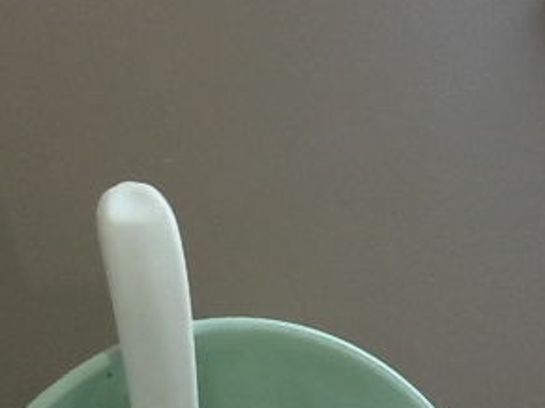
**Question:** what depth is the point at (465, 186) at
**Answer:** approximately 29.5 cm

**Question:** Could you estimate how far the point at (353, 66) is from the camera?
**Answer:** approximately 29.2 cm

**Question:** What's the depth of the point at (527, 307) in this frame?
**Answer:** approximately 29.2 cm

